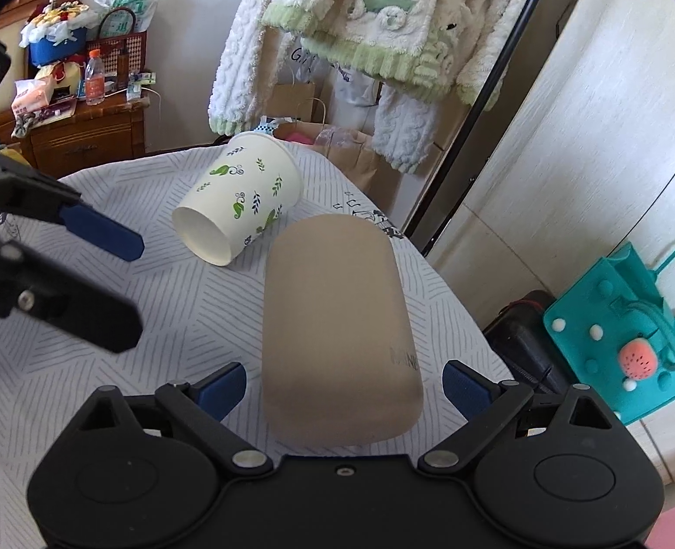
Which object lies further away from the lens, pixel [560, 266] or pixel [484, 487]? Pixel [560, 266]
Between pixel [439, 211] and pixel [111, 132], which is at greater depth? Pixel [439, 211]
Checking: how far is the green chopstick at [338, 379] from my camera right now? No green chopstick in this image
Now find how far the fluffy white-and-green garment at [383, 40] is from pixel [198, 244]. Approx. 46.9 cm
